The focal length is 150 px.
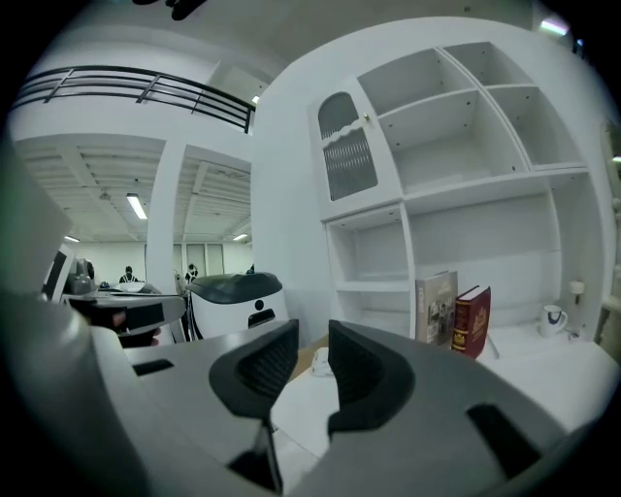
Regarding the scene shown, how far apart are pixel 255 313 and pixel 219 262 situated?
587.1 centimetres

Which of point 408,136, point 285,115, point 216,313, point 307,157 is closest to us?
point 408,136

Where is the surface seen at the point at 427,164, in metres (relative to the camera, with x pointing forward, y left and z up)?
(0.491, -0.493, 0.360)

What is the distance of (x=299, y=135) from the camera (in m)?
1.019

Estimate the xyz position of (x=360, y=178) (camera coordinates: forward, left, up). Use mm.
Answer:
(450, -155, 231)

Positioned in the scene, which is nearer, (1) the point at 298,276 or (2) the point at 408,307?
(2) the point at 408,307

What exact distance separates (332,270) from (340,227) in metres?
0.179

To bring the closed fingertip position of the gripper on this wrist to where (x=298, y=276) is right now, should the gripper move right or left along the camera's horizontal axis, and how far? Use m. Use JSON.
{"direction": "left", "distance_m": 0.107}

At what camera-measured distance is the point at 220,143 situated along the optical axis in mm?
1311

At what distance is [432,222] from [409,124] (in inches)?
15.85

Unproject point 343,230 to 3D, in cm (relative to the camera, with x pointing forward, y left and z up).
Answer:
(63.4, -13.2, 7.4)

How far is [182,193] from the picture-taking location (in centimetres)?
211.7

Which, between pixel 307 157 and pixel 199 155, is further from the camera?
pixel 199 155

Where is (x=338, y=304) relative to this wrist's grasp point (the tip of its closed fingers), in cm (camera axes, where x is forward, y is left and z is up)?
(43.2, -10.0, -16.7)

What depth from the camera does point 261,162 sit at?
4.666ft

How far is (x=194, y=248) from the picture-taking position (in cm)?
485.7

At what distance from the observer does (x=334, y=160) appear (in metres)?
0.513

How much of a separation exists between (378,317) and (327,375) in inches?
15.75

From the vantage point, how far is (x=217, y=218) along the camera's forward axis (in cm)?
380.5

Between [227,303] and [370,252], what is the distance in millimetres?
717

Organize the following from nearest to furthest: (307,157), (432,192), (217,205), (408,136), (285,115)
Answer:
(432,192)
(408,136)
(307,157)
(285,115)
(217,205)

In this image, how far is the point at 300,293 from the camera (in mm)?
1043

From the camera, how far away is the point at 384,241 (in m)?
0.635

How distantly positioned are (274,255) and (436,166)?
1.248 metres

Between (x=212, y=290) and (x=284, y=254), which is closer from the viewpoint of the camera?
(x=212, y=290)

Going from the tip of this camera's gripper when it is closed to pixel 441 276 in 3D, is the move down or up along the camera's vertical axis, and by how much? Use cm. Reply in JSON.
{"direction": "down", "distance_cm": 3.4}

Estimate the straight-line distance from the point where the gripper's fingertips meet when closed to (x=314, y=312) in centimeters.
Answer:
93.0
